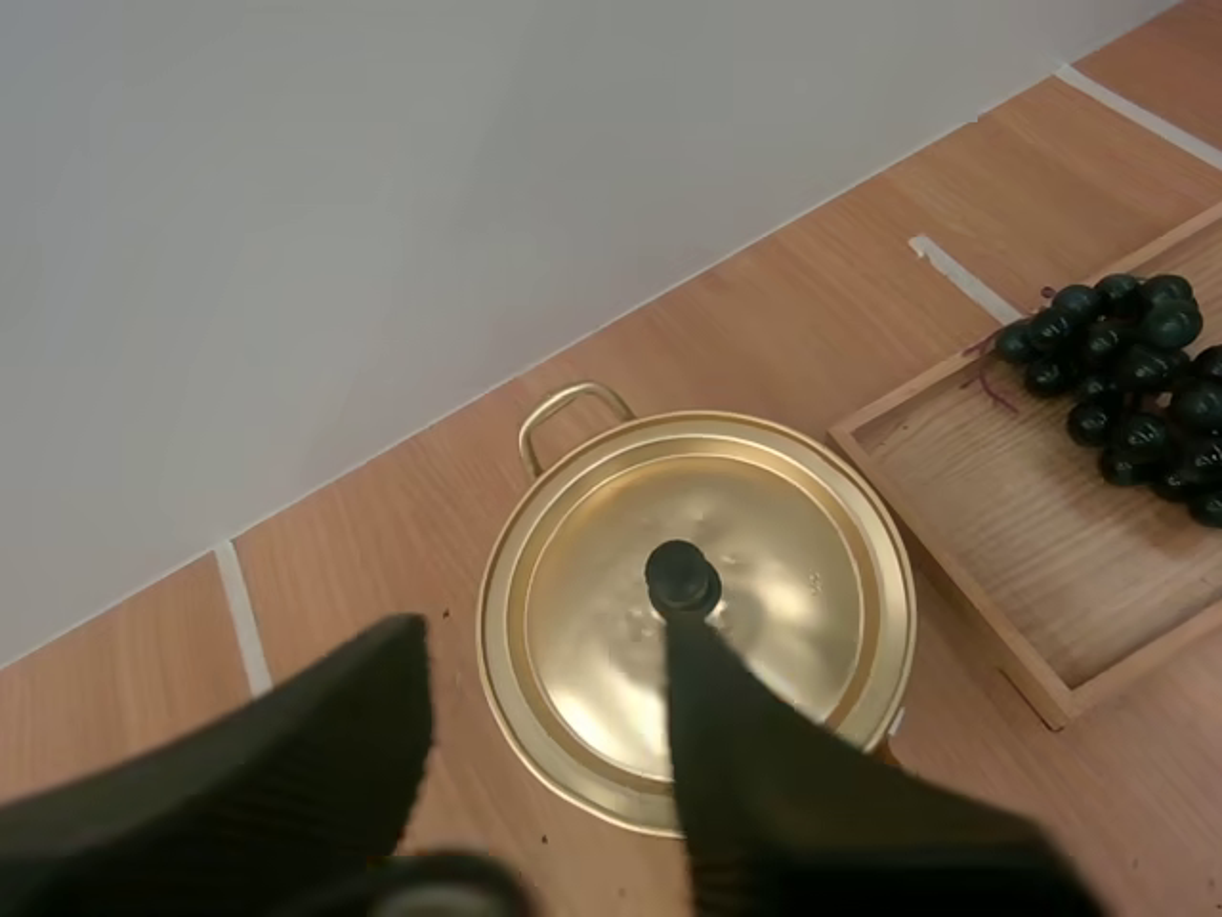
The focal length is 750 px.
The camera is 0.353 m above the table.
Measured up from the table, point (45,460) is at 0.116 m.
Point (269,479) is 0.027 m above the table.
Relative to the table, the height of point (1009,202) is 0.000 m.
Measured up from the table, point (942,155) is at 0.000 m.
